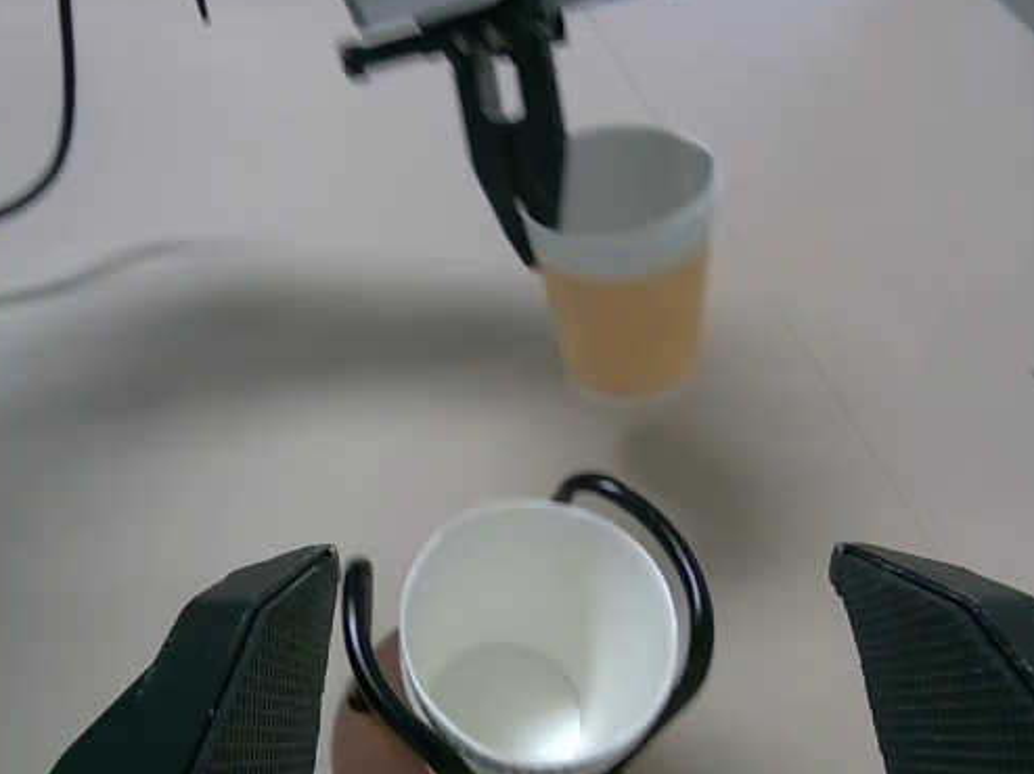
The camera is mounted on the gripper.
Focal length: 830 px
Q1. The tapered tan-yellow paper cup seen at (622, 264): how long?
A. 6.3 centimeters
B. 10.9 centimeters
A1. B. 10.9 centimeters

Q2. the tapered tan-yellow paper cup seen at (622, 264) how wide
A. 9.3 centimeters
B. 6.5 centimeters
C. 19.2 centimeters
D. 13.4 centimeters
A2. B. 6.5 centimeters

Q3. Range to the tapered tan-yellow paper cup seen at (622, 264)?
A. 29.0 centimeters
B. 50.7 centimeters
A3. A. 29.0 centimeters

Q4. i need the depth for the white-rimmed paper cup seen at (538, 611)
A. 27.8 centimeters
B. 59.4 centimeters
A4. A. 27.8 centimeters

